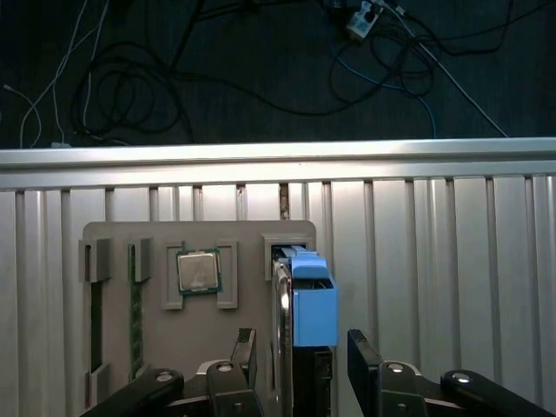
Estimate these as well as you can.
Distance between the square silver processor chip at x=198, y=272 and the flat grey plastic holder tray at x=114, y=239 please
8.1 cm
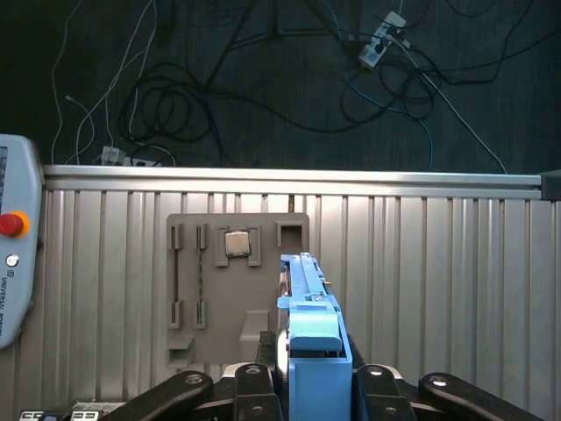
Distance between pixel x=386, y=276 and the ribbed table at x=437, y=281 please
7.9 cm
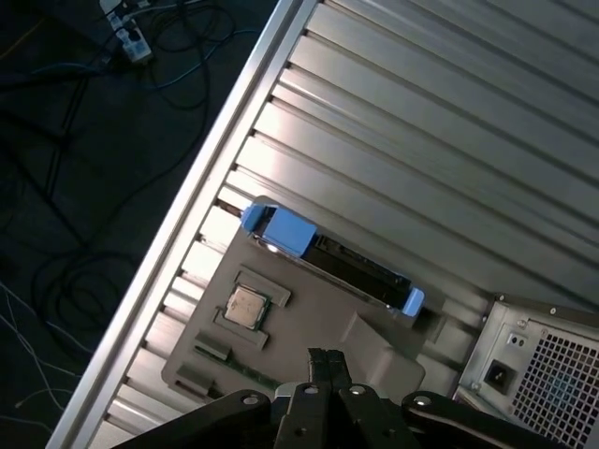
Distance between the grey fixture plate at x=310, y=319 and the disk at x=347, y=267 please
15.8 cm
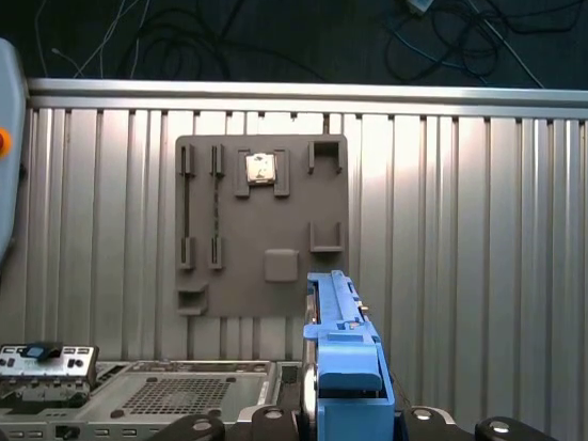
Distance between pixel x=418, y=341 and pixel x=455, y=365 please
5.4 cm
